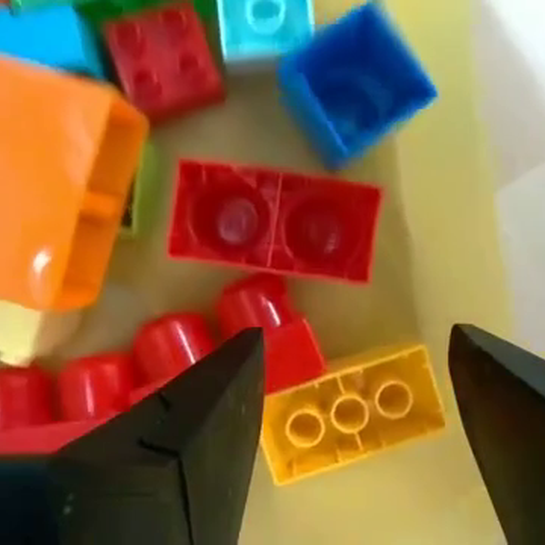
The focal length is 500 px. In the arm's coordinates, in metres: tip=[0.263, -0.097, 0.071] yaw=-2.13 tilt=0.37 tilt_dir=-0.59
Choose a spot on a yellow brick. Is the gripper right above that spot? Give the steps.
Yellow brick: pixel (347, 409)
Going straight down, the gripper lands at: (346, 321)
Gap right in the picture ≈ -0.001 m
Gap up in the picture ≈ -0.028 m
Picture right, in the arm's axes = (cos(yaw), sin(yaw)) = (cos(-2.13), sin(-2.13)) = (-0.531, -0.848)
Picture up, in the arm's axes = (-sin(yaw), cos(yaw)) = (0.848, -0.531)
Move = gap right × picture right + gap up × picture up = -0.001 × (-0.531, -0.848) + (-0.028) × (0.848, -0.531) = (-0.023, 0.016) m
Target = tip + move = (0.263, -0.097) + (-0.023, 0.016) = (0.240, -0.081) m
Distance to move = √((-0.023)² + 0.016²) = 0.028 m
Lined up (within 0.02 m)? 0.028 ≥ 0.02, so no
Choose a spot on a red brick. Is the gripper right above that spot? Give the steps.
Red brick: pixel (276, 220)
Going straight down, the gripper lands at: (346, 321)
Gap right in the picture ≈ -0.024 m
Gap up in the picture ≈ 0.035 m
Picture right, in the arm's axes = (cos(yaw), sin(yaw)) = (cos(-2.13), sin(-2.13)) = (-0.531, -0.848)
Picture up, in the arm's axes = (-sin(yaw), cos(yaw)) = (0.848, -0.531)
Move = gap right × picture right + gap up × picture up = -0.024 × (-0.531, -0.848) + 0.035 × (0.848, -0.531) = (0.042, 0.002) m
Target = tip + move = (0.263, -0.097) + (0.042, 0.002) = (0.305, -0.095) m
Distance to move = √(0.042² + 0.002²) = 0.042 m
Lined up (within 0.02 m)? 0.042 ≥ 0.02, so no
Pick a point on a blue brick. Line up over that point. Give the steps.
Blue brick: pixel (355, 84)
Going straight down, the gripper lands at: (346, 321)
Gap right in the picture ≈ 0.000 m
Gap up in the picture ≈ 0.080 m
Picture right, in the arm's axes = (cos(yaw), sin(yaw)) = (cos(-2.13), sin(-2.13)) = (-0.531, -0.848)
Picture up, in the arm's axes = (-sin(yaw), cos(yaw)) = (0.848, -0.531)
Move = gap right × picture right + gap up × picture up = 0.000 × (-0.531, -0.848) + 0.080 × (0.848, -0.531) = (0.068, -0.042) m
Target = tip + move = (0.263, -0.097) + (0.068, -0.042) = (0.331, -0.139) m
Distance to move = √(0.068² + (-0.042)²) = 0.080 m
Lined up before moving (within 0.02 m)? 0.080 ≥ 0.02, so no
